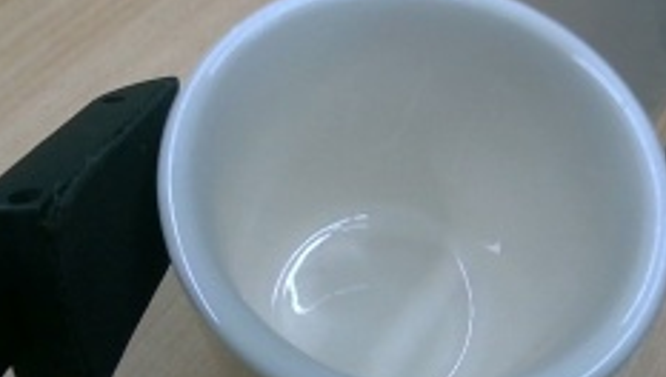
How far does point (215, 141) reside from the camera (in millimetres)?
86

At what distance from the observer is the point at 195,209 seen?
6.7cm

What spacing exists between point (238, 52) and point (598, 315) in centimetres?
5.7

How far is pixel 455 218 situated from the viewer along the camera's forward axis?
121 mm

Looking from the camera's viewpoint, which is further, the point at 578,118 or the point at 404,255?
the point at 404,255

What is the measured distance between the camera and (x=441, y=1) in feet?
0.294

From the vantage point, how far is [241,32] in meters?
0.083

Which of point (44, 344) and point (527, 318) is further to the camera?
point (527, 318)

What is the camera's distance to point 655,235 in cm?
7.5

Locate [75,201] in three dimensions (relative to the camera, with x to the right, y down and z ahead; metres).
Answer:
(-0.028, 0.001, 0.071)

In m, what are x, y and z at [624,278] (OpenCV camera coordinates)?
(0.037, 0.011, 0.076)

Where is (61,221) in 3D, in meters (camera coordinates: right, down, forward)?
(-0.029, 0.003, 0.069)

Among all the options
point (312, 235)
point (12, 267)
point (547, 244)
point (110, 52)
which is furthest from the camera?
point (110, 52)

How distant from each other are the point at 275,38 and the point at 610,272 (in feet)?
0.183

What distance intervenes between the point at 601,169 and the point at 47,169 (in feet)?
0.238

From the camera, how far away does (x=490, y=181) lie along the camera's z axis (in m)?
0.110

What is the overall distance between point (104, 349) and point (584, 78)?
7.3cm

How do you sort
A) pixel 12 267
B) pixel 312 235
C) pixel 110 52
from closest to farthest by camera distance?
pixel 12 267 < pixel 312 235 < pixel 110 52

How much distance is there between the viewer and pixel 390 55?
0.320ft

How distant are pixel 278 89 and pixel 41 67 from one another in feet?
0.324

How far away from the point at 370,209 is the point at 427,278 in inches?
0.73

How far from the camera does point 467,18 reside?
9.1cm

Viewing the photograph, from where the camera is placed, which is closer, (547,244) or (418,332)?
(547,244)
